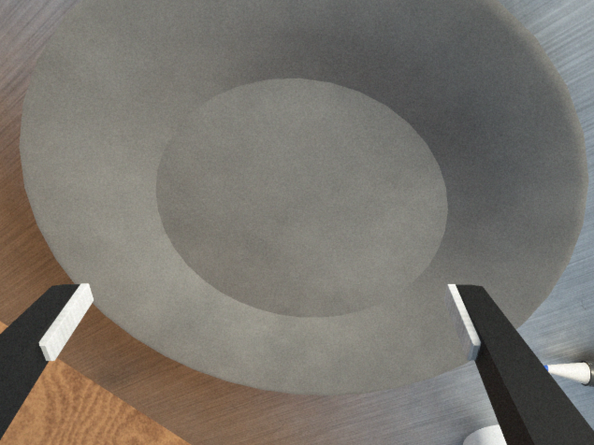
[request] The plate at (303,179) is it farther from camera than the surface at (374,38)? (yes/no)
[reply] yes
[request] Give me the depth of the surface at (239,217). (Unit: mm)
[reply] 216
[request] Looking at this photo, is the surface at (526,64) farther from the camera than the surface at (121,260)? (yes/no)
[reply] no
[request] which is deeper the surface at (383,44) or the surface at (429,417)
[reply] surface at (429,417)
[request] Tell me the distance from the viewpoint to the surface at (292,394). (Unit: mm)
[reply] 309
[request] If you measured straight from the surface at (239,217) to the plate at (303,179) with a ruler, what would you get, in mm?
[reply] 39
